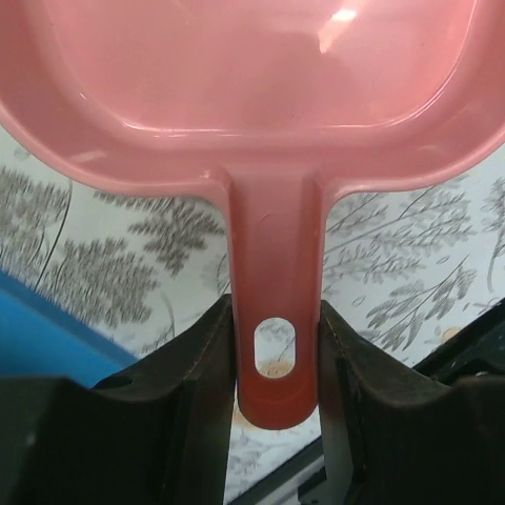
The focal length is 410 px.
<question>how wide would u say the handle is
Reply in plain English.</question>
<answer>The handle: about 2.6cm.</answer>
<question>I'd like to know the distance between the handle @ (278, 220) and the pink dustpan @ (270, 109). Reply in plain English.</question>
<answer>Looks like 3.5cm.</answer>
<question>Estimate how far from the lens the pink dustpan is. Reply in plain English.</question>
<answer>The camera is 12.3cm from the pink dustpan.</answer>
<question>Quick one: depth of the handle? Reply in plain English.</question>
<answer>Roughly 11.5cm.</answer>
